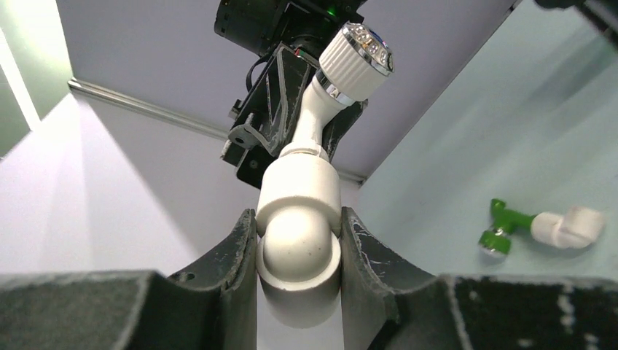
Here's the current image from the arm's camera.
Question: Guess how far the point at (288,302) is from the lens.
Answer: 116 mm.

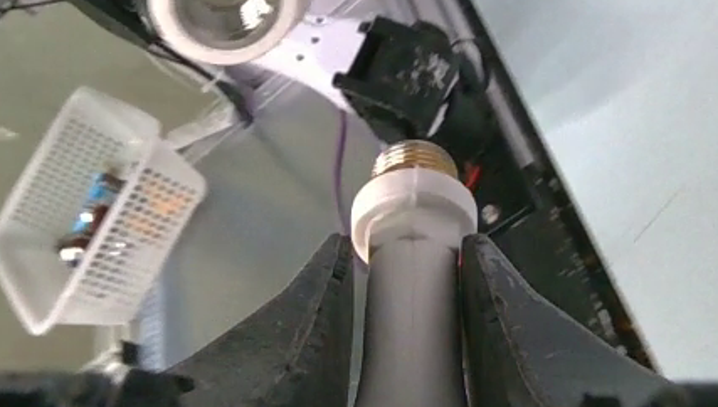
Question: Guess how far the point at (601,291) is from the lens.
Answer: 501 mm.

